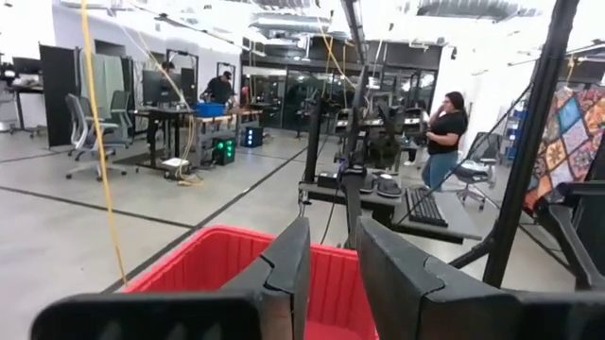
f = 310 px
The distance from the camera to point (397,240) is 0.084 meters.
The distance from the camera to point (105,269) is 2.277 meters.
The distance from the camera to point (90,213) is 3.109 meters.
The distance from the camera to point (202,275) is 0.738 meters.
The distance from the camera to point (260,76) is 6.591 meters.
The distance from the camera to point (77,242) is 2.590 meters.
